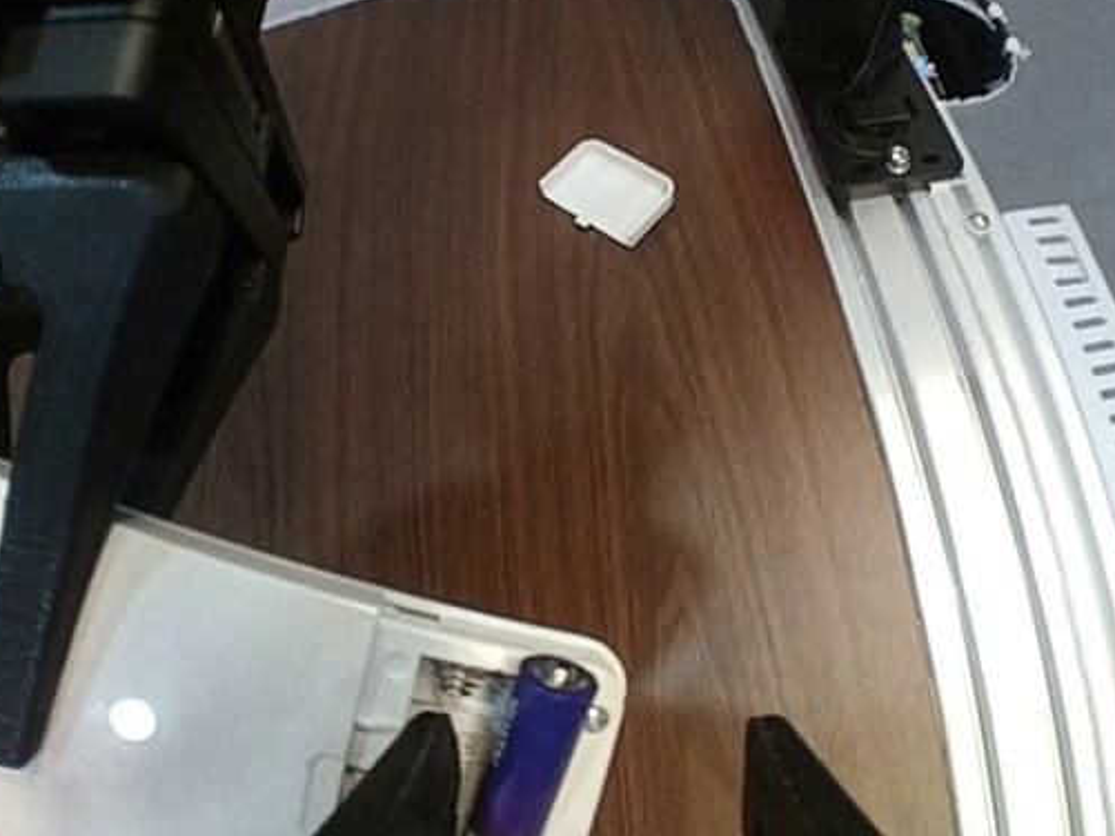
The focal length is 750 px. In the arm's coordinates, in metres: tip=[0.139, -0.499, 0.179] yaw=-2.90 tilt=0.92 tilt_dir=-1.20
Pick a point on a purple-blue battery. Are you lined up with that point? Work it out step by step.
Purple-blue battery: pixel (555, 694)
Going straight down, the gripper lands at: (598, 750)
Gap right in the image ≈ -0.003 m
Gap up in the image ≈ 0.008 m
Image right, in the arm's axes = (cos(yaw), sin(yaw)) = (cos(-2.90), sin(-2.90)) = (-0.971, -0.239)
Image up, in the arm's axes = (-sin(yaw), cos(yaw)) = (0.239, -0.971)
Move = gap right × image right + gap up × image up = -0.003 × (-0.971, -0.239) + 0.008 × (0.239, -0.971) = (0.005, -0.007) m
Target = tip + move = (0.139, -0.499) + (0.005, -0.007) = (0.144, -0.506) m
Length of the move = √(0.005² + (-0.007)²) = 0.009 m
Lined up (within 0.02 m)? 0.009 < 0.02, so yes
